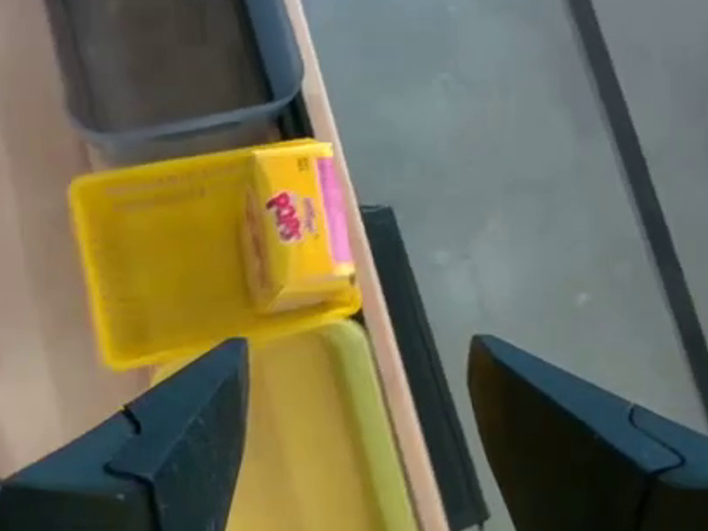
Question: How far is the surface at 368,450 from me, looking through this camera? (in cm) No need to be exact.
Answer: 37 centimeters

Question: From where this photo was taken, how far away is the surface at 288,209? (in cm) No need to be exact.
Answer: 27 centimeters

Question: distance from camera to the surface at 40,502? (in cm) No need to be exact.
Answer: 4 centimeters

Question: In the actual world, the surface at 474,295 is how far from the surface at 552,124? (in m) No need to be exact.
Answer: 0.53 meters

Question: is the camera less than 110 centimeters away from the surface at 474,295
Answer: no

